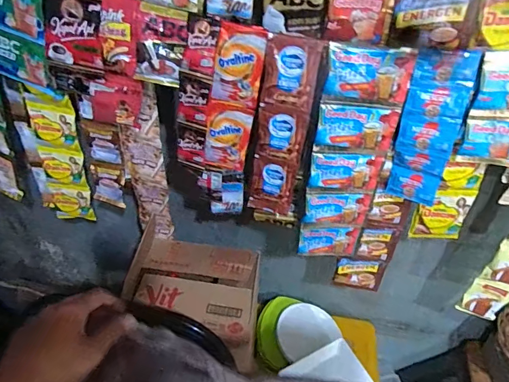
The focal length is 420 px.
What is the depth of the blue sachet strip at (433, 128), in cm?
62.5
